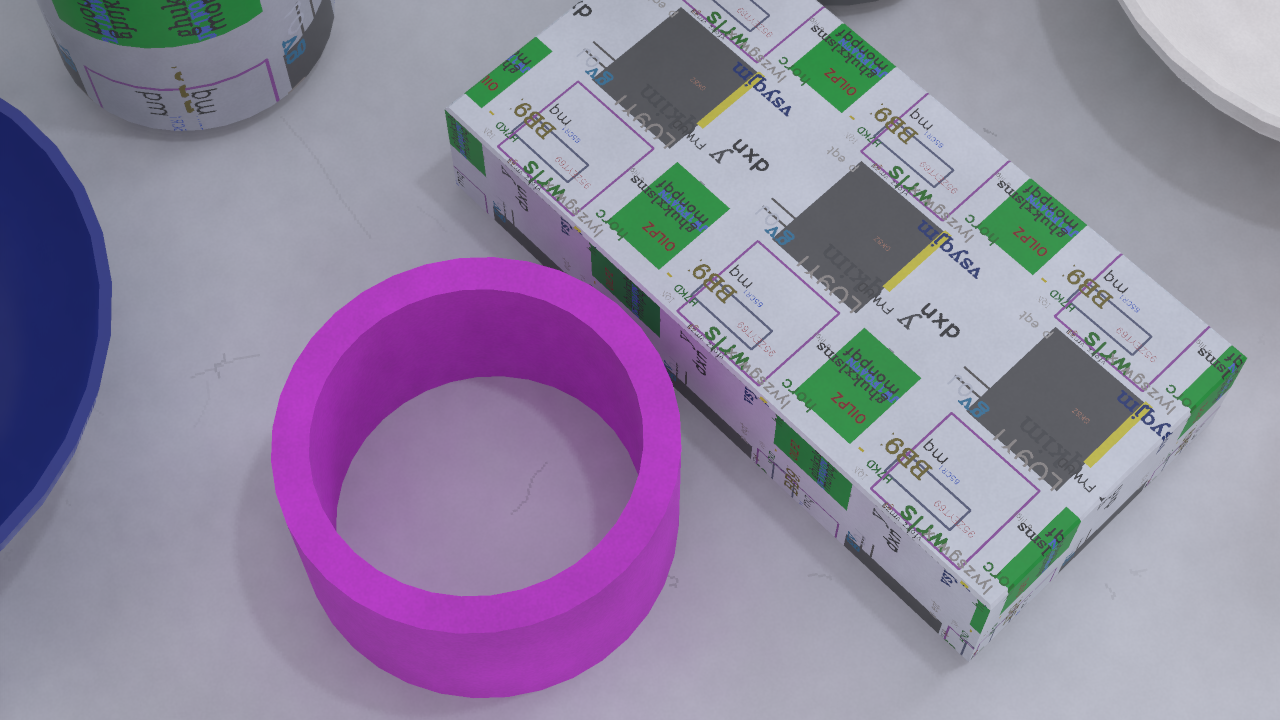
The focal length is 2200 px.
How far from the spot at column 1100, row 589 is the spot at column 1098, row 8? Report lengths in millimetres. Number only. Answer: 170
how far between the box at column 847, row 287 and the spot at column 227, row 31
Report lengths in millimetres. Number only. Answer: 168
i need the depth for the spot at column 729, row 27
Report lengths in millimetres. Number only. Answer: 558
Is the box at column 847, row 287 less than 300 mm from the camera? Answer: No
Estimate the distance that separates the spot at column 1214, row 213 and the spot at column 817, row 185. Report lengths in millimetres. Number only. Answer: 115
